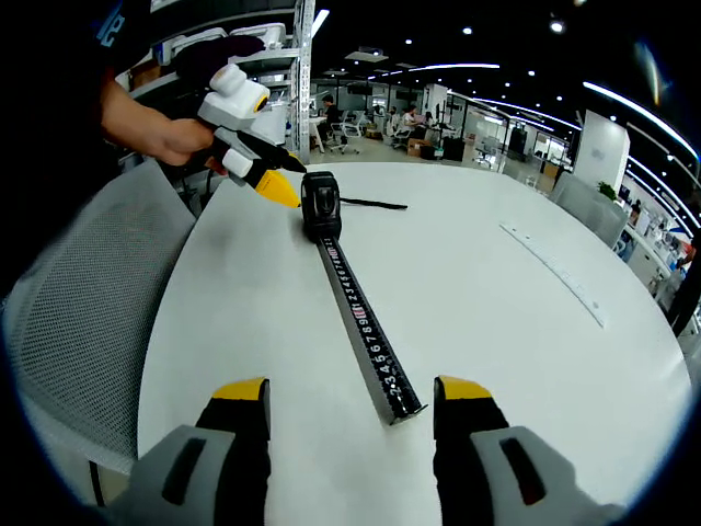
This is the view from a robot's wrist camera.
Q: How far away does the surface at [369, 106] sit from the point where this was shot?
A: 490.7cm
Q: Tell me which of the surface at [217, 163] and the surface at [346, 182] sits nearer to the lens.
A: the surface at [217, 163]
Q: Distance of the surface at [309, 460] relative to the surface at [217, 163]?
A: 32.0cm
Q: Compute the depth of the surface at [436, 122] in camera coordinates.
A: 439.4cm
Q: I'd like the distance from the camera to the surface at [411, 199].
A: 44.8cm
Q: Is the surface at [309, 460] nearer the camera than the surface at [390, 191] is?
A: yep
